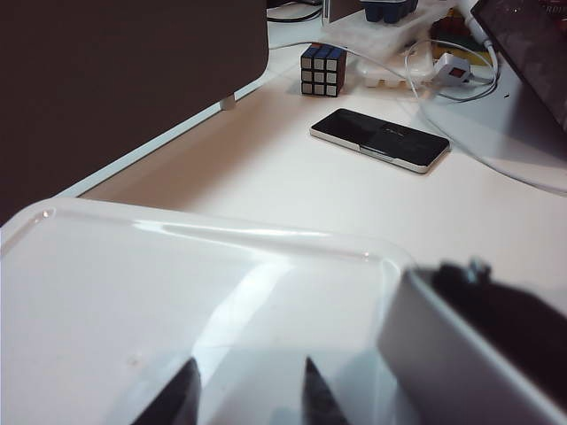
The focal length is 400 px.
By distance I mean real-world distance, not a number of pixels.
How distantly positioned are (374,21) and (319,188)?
1.111 feet

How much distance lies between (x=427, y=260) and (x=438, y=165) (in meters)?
0.15

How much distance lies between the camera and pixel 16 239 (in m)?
0.16

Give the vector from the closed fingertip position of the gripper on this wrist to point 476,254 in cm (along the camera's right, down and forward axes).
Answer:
(17.2, -0.2, 26.1)

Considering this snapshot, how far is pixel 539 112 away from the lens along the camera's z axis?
0.54 metres

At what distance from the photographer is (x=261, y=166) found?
46.8cm

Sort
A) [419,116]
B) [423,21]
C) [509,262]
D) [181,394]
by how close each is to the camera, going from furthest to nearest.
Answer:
[423,21], [419,116], [509,262], [181,394]

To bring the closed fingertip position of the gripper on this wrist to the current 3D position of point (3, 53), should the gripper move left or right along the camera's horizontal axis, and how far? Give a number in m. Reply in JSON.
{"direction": "left", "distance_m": 0.213}

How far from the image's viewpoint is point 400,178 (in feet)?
1.46

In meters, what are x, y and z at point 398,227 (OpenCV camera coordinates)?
(0.102, 0.014, 0.384)

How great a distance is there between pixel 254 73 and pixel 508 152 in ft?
1.11

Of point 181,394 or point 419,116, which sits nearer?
point 181,394

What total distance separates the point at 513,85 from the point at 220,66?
43.3cm

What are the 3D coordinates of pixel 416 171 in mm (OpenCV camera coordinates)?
(140, -47, 450)

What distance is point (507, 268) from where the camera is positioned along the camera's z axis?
1.123 ft

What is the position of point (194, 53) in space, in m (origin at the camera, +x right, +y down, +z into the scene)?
(-0.111, -0.183, 0.462)

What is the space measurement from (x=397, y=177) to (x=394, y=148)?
47mm

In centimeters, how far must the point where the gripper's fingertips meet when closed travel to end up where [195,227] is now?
7.7

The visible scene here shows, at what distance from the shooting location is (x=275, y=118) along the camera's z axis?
556 millimetres

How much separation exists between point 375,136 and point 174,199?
24.9 cm

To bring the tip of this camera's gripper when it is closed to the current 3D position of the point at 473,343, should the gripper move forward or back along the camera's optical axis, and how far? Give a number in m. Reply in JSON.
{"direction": "back", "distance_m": 0.023}

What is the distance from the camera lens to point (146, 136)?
453mm

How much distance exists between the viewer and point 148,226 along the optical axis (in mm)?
162

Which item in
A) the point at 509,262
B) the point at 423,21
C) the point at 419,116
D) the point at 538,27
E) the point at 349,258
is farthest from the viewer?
the point at 423,21

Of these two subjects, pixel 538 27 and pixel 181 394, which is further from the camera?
pixel 538 27

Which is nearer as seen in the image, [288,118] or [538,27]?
[538,27]

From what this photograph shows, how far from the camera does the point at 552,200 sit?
0.41m
